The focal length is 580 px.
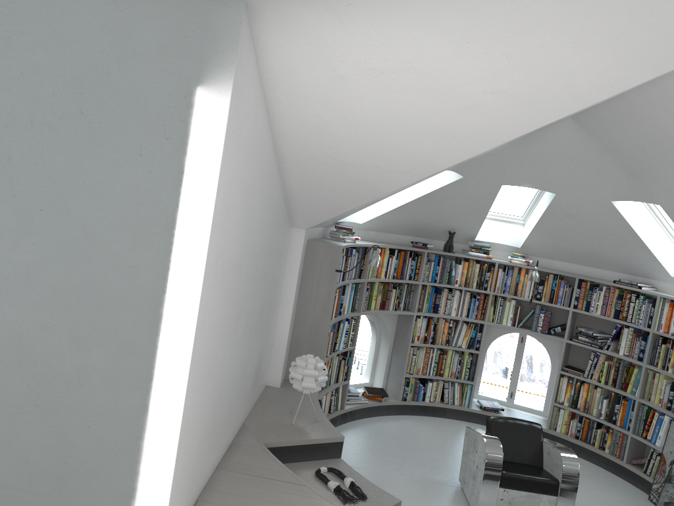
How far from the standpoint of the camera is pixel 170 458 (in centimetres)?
273

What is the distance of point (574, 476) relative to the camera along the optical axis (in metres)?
4.94

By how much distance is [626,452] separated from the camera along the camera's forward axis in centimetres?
633

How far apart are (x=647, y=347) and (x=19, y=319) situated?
6023mm

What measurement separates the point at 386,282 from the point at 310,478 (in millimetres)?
3032

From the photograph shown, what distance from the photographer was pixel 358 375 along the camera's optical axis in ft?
93.1

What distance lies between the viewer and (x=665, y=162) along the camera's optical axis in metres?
4.53

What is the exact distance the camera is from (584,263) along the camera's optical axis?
7.12m

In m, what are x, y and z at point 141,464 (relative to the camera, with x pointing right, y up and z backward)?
(-0.92, -1.07, -2.74)

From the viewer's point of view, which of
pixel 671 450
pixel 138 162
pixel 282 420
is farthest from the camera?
pixel 671 450

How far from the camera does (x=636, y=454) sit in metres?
6.40

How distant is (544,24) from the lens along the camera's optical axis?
2401mm

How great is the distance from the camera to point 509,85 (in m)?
2.81

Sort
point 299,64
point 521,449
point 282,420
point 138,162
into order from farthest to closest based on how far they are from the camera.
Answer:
point 521,449 → point 282,420 → point 299,64 → point 138,162

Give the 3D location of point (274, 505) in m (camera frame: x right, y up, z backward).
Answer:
(-0.36, -1.56, -3.38)

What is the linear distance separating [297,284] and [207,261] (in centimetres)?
274

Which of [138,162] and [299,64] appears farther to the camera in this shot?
[299,64]

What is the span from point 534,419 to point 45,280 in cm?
632

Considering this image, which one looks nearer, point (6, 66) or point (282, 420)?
point (6, 66)

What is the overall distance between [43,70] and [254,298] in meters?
1.96

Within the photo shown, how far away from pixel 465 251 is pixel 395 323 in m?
1.25

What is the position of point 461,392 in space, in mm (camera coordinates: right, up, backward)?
(1564, -1965, -7315)
